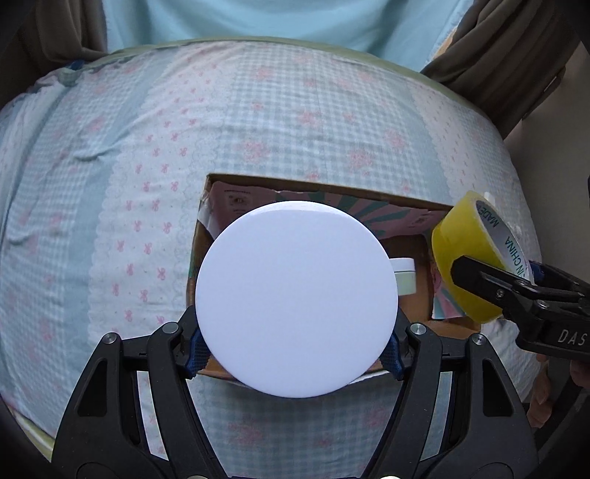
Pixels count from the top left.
How far is point column 158, row 180 from me, looking through this camera?
[a] 0.537 m [b] 0.075 m [c] 0.145 m [d] 0.279 m
Answer: [d]
Camera-to-point column 193, row 230 range?
[a] 0.168 m [b] 0.267 m
Answer: [b]
how much further back is point column 183, row 88 compared to point column 372, row 262
[a] 0.268 m [b] 0.127 m [c] 1.188 m [d] 0.564 m
Answer: [a]
